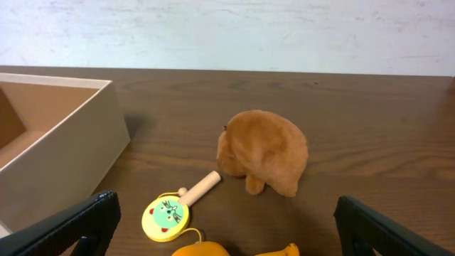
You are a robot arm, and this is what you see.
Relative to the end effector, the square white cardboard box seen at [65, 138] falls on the left.
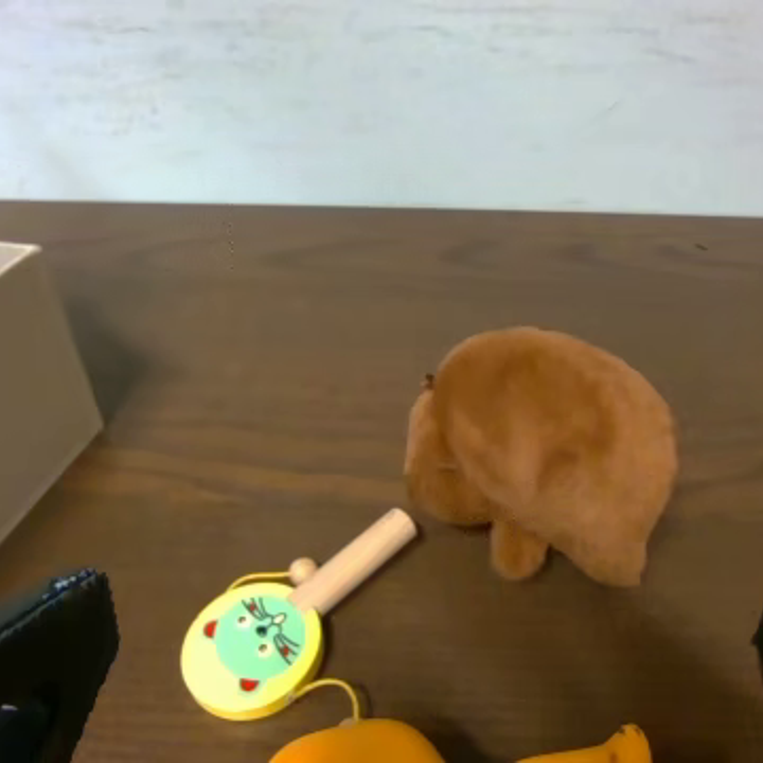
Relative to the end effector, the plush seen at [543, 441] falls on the right.
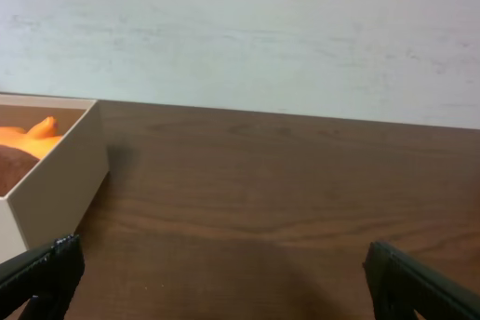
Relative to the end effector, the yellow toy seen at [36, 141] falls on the left.
